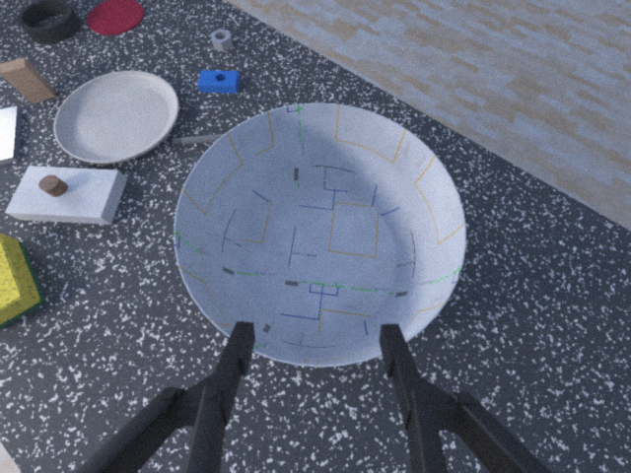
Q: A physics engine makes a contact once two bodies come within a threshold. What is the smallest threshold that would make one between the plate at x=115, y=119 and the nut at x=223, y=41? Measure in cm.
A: 11 cm
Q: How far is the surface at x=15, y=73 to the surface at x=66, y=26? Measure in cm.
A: 16 cm
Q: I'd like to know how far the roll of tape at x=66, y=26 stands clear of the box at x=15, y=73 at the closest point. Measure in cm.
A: 12 cm
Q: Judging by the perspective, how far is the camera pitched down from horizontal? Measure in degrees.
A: 67°
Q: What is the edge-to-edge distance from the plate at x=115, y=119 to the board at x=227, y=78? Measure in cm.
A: 4 cm
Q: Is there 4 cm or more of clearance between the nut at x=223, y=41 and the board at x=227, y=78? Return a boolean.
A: true
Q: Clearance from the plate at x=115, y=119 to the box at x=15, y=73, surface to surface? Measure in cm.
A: 4 cm
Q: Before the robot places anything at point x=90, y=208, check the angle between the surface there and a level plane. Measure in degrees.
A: 0°
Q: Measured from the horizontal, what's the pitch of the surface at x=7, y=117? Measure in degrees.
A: 0°
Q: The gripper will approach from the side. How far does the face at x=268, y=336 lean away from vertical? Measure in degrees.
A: 22°
